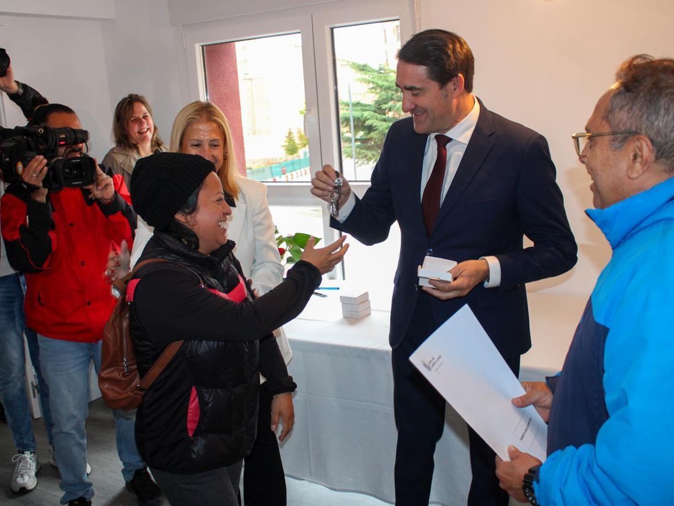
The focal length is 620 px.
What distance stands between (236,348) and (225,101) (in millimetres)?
2777

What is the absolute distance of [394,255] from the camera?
359 centimetres

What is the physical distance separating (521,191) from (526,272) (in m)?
0.24

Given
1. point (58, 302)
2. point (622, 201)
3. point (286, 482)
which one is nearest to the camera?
point (622, 201)

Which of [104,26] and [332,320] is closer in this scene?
[332,320]

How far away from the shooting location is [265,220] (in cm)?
233

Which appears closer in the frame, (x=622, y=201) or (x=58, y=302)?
(x=622, y=201)

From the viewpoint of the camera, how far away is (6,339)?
2.91 metres

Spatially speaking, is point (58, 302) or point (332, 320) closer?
point (58, 302)

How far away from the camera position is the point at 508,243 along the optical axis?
1.95 m

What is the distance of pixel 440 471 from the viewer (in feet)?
8.36

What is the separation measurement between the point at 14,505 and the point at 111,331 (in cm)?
179

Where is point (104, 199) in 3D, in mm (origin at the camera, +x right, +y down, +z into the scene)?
(-917, -211, 2472)

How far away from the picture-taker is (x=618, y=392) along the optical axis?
0.92 metres

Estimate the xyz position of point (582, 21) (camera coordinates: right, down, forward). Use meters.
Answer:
(1.11, -1.04, 2.79)

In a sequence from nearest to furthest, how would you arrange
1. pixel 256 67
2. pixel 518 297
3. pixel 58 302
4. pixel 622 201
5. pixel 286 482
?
pixel 622 201 < pixel 518 297 < pixel 58 302 < pixel 286 482 < pixel 256 67

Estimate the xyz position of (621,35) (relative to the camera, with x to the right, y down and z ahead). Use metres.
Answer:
(1.26, -0.96, 2.73)

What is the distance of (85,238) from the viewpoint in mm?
2526

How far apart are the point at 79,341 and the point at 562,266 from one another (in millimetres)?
1869

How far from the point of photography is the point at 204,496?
160cm

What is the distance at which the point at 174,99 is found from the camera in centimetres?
408

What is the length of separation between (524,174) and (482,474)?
3.25 feet

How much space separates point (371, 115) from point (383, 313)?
1172 mm
